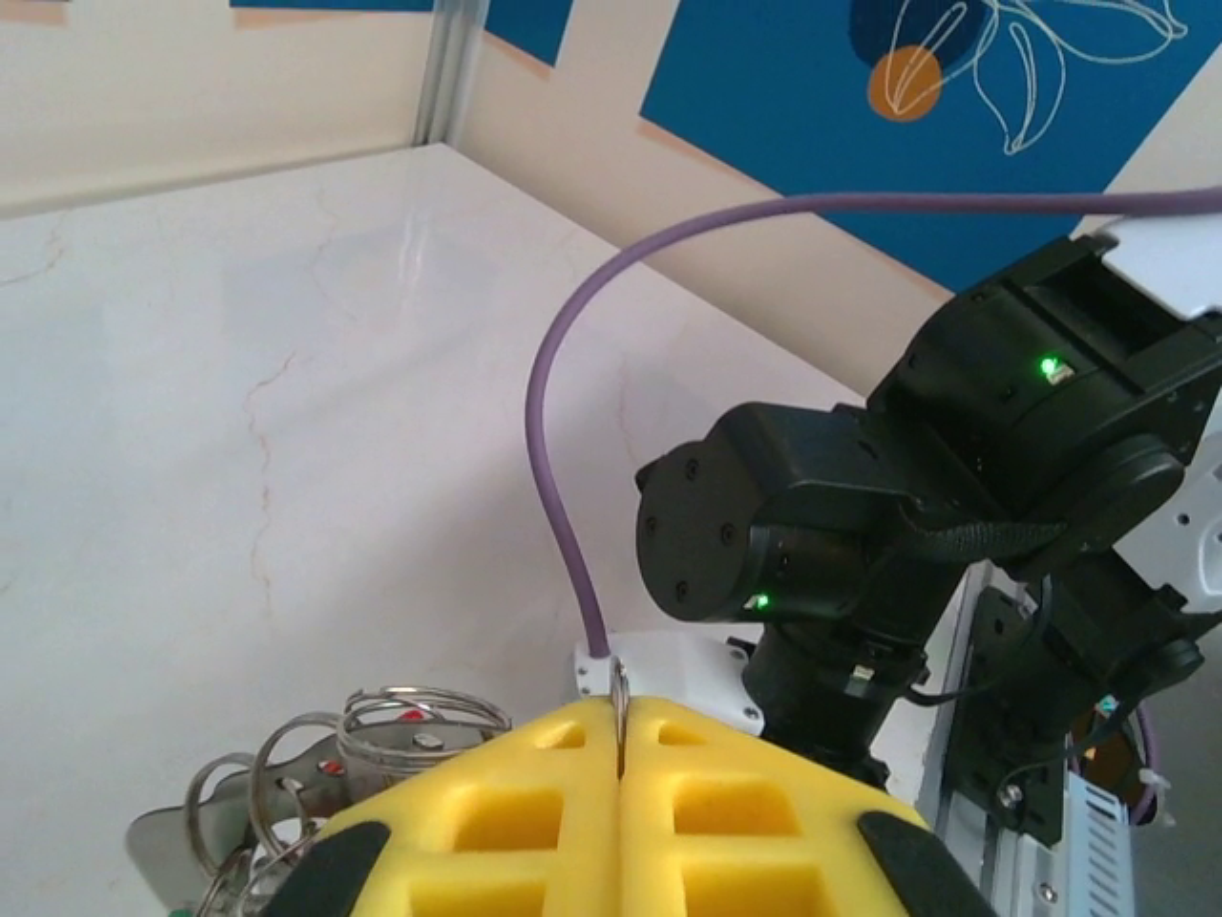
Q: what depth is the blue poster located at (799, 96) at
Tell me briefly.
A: 70.0cm or so.
